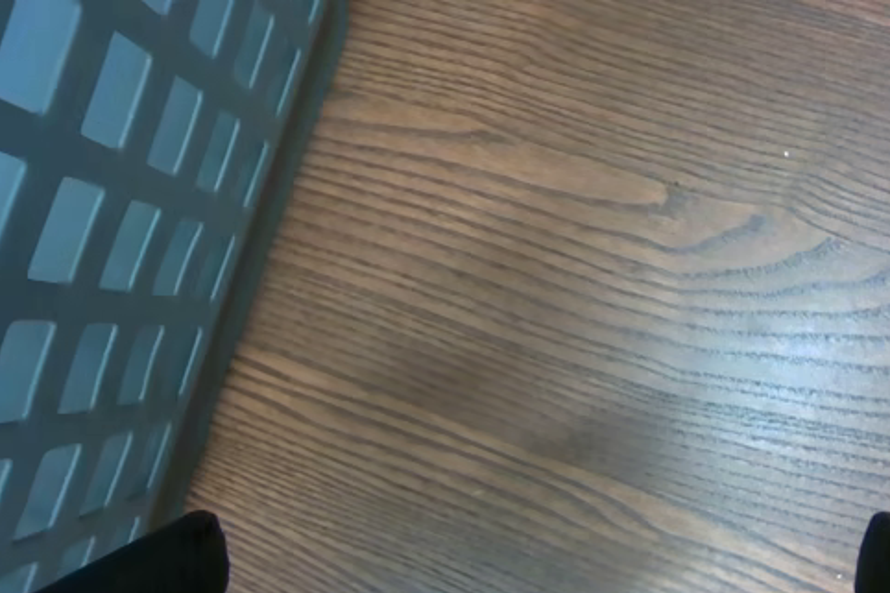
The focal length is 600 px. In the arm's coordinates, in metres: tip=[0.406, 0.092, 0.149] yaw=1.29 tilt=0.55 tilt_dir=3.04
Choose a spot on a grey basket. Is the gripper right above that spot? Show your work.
Grey basket: at (130, 104)
Spot straight below the gripper: (570, 445)
Error right in the image: about -0.104 m
Error up in the image: about 0.093 m
Image right, in the arm's axes = (cos(yaw), sin(yaw)) = (cos(1.29), sin(1.29)) = (0.277, 0.961)
Image up, in the arm's axes = (-sin(yaw), cos(yaw)) = (-0.961, 0.277)
Move = error right * image right + error up * image up = -0.104 * (0.277, 0.961) + 0.093 * (-0.961, 0.277) = (-0.118, -0.074) m
New position = tip + move = (0.406, 0.092) + (-0.118, -0.074) = (0.288, 0.018) m
Length of the move = sqrt((-0.118)^2 + (-0.074)^2) = 0.139 m
Lined up (within 0.02 m)? 0.139 >= 0.02, so no
